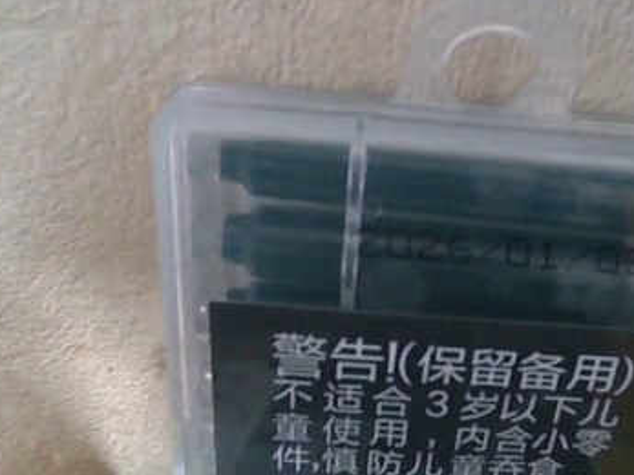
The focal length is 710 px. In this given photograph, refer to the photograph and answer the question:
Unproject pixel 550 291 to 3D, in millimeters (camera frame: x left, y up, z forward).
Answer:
(-21, -5, 62)

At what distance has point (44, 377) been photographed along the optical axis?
85mm

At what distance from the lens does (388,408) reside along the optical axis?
2.65 inches

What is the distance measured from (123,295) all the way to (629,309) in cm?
5.2

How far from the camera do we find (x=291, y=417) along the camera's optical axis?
69 millimetres

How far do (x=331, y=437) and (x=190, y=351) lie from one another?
0.016 metres

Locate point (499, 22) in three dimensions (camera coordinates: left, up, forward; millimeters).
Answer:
(-16, 19, 62)

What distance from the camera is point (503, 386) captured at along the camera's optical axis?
65mm

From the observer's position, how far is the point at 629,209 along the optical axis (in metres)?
0.059

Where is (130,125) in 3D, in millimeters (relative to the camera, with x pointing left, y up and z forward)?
(18, 11, 70)

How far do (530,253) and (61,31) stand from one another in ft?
0.152

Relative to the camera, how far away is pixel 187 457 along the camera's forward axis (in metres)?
0.074

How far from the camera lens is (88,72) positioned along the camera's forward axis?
68mm

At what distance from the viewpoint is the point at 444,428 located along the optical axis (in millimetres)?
68

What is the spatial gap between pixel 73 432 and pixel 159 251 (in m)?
0.030

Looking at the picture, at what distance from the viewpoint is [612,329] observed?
0.062m
